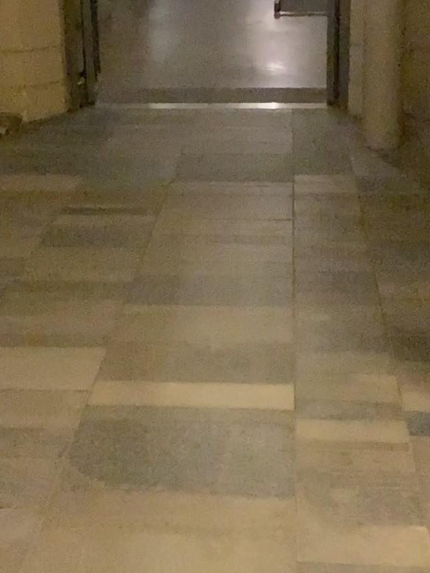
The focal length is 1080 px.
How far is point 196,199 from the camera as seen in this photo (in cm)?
488

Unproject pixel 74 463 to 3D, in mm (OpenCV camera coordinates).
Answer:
(-364, 451, 2869)

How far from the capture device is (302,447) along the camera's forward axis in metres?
2.93

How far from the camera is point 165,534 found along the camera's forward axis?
2.58 m

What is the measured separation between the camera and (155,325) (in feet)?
12.0

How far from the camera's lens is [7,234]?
4.49m

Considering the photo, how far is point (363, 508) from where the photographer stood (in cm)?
266

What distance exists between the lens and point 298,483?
109 inches

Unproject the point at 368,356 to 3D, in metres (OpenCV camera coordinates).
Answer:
(0.48, 0.21, 3.43)

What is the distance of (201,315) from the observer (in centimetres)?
373

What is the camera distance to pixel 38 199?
16.1 feet
